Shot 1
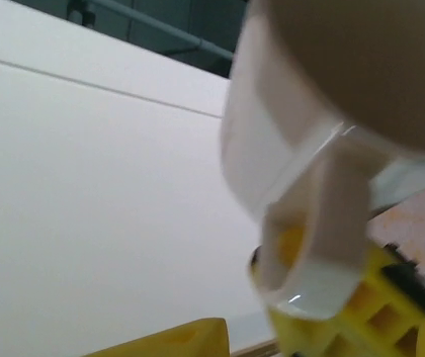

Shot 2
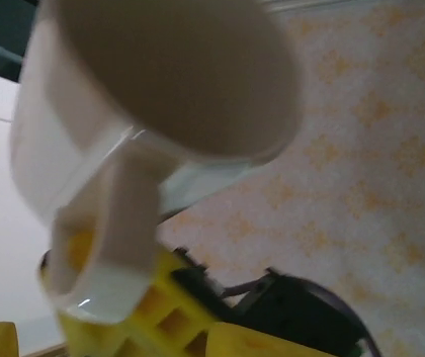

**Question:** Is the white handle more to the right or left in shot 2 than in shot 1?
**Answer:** Left.

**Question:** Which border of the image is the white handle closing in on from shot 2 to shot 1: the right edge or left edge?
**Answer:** Right edge.

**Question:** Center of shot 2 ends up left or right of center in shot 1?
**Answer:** Right.

